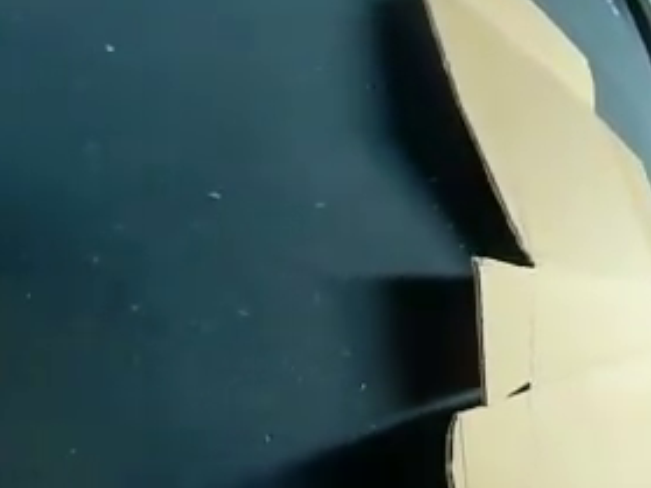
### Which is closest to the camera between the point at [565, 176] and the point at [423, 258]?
the point at [423, 258]

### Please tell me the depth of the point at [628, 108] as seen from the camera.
~15.9 inches

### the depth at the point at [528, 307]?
~5.7 inches

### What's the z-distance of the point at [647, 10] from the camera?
~43.9 inches

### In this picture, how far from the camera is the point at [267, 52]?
~4.8 inches

